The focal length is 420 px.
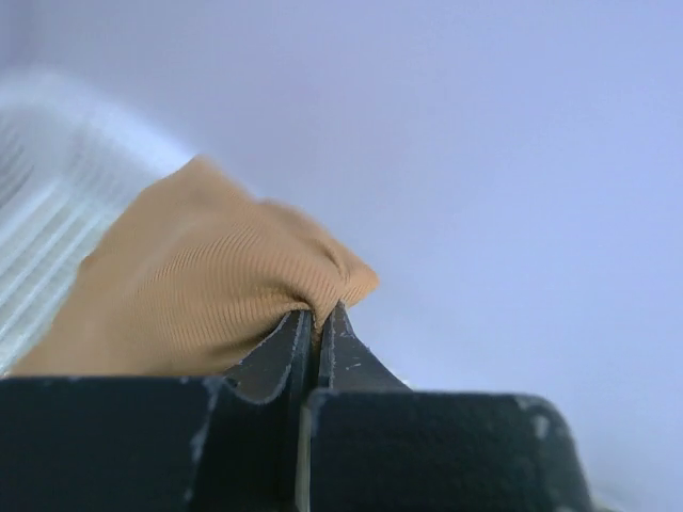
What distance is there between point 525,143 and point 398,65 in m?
0.084

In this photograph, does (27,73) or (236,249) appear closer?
(236,249)

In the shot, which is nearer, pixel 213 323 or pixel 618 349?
pixel 213 323

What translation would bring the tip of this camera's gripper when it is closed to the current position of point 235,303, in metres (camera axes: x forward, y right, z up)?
(-0.025, -0.025, 0.004)

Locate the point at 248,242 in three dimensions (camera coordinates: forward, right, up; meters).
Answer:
(0.128, -0.028, 0.005)

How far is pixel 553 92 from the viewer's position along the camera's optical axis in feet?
0.686

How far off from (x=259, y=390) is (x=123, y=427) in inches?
1.56

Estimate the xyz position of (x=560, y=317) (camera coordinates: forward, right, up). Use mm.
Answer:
(348, 185, -49)

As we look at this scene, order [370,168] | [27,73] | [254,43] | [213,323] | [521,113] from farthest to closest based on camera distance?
[27,73] → [370,168] → [254,43] → [521,113] → [213,323]

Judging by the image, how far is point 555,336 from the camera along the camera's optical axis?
37.3cm

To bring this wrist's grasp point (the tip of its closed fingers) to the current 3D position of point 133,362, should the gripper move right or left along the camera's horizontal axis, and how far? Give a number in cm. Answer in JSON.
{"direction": "left", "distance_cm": 6.4}

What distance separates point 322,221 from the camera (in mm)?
365

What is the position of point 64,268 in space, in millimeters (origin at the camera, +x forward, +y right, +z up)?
(380, -253, -9)

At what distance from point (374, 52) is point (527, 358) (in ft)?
1.099

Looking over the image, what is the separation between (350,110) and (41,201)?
1.027 ft

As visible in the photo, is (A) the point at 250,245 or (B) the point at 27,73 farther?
(B) the point at 27,73

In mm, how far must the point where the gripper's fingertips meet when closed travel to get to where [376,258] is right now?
233

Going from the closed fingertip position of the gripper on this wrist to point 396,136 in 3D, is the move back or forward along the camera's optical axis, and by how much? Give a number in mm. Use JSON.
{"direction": "forward", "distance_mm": 117}

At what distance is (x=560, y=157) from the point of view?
0.235 meters

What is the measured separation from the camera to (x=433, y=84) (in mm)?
230

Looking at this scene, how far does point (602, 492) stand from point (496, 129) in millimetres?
712

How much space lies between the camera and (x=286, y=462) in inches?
2.41

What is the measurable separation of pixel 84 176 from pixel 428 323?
0.367 meters

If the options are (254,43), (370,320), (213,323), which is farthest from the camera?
(370,320)

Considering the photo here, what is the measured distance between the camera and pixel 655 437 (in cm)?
45.9

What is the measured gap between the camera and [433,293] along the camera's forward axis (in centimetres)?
38.9

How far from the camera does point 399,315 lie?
44.2 cm
